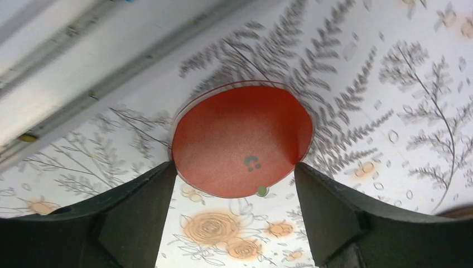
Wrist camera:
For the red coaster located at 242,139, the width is 85 millimeters.
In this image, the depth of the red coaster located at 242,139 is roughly 141 millimeters.
